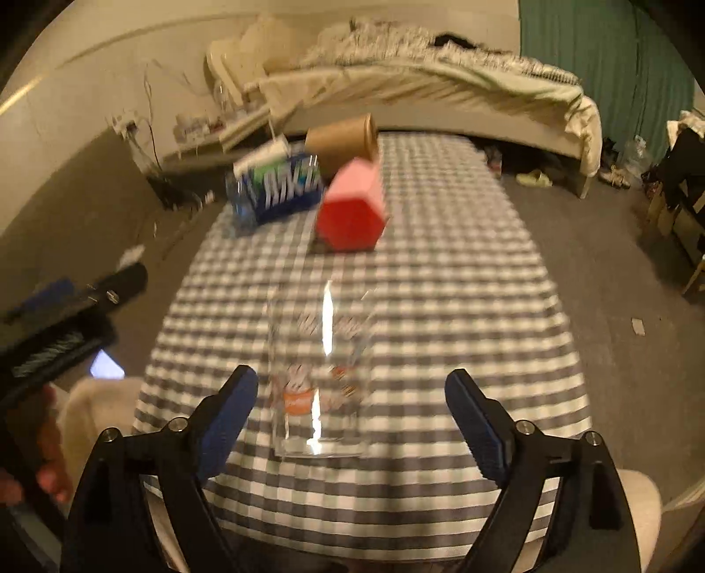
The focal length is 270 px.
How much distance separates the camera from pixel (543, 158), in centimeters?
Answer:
About 125.8 centimeters.
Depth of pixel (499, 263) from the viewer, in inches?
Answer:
About 9.2 inches.
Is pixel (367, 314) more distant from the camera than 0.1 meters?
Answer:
Yep.
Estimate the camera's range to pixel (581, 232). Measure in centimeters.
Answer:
About 94.0 centimeters.
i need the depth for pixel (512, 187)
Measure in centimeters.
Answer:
About 117.1 centimeters.
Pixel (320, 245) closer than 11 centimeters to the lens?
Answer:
Nope.
